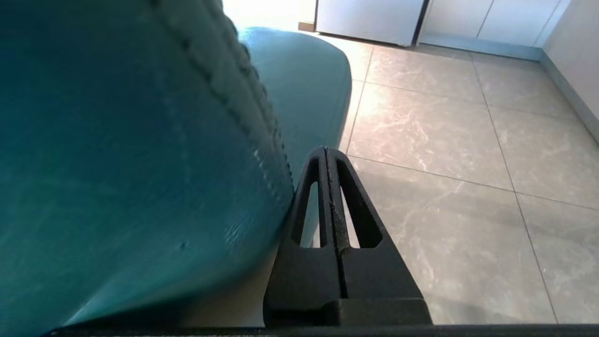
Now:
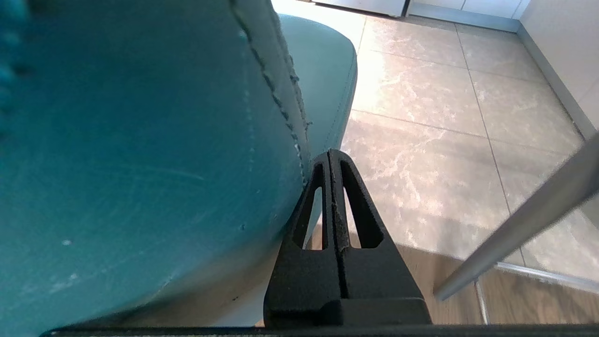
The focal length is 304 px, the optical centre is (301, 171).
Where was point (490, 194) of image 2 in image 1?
[521, 268]
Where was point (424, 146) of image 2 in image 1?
[438, 203]
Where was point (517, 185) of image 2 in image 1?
[555, 255]
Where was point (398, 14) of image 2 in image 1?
[408, 43]
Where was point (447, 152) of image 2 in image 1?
[466, 211]
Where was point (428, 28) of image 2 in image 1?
[440, 58]
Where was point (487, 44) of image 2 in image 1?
[507, 75]
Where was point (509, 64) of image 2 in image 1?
[534, 98]
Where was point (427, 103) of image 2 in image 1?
[441, 147]
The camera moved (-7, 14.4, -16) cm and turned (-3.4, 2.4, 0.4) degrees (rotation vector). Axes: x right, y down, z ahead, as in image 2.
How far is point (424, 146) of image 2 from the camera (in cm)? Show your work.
In image 1: (438, 203)
Lens distortion: small
Corrected for the turn = (438, 203) rotated by (3.4, -2.4, -0.4) degrees = (423, 184)
Disparity in y = 184 - 146 = 38 px
Pixels from centre = 184 - 171 = 13 px
Depth = (focal length * move down - pixels from centre * move ahead) / disparity = (304 * 14.4 - 13 * (-16)) / 38 = (4377.6 - (-208)) / 38 = 4585.6 / 38 = 120.7 cm
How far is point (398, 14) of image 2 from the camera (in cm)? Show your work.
In image 1: (408, 43)
Lens distortion: small
Corrected for the turn = (408, 43) rotated by (3.4, -2.4, -0.4) degrees = (396, 22)
Disparity in y = 22 - 14 = 8 px, too small to triangulate
Depth by eye: about 198.9 cm
